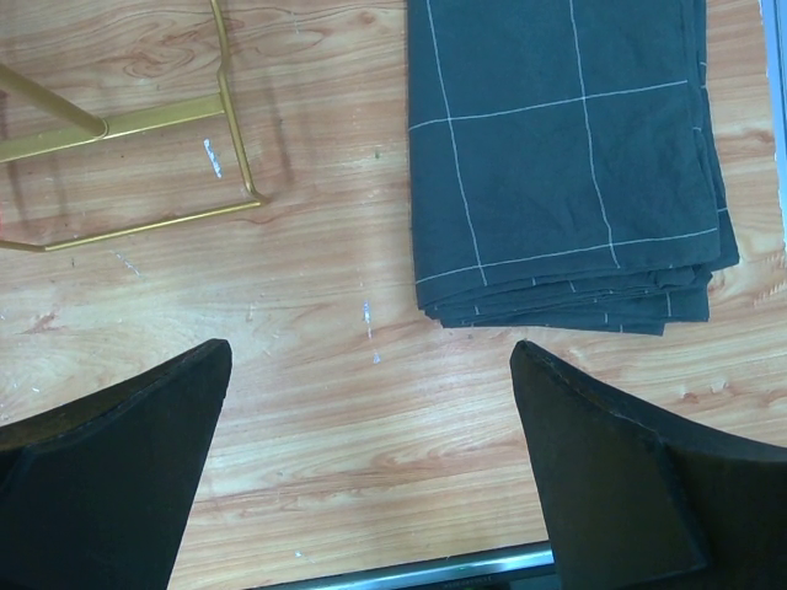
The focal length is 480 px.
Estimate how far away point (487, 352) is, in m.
0.326
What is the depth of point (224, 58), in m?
0.297
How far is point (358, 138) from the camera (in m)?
0.316
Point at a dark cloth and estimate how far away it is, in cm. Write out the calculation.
Position in the image: (569, 203)
Opposite edges: (411, 166), (719, 166)
Size in pixels = 719 − 411 = 308 px
Physical size ≈ 19.6 cm
Distance = focal length × physical size ÷ size in pixels = 480 × 19.6 ÷ 308 = 30.5 cm
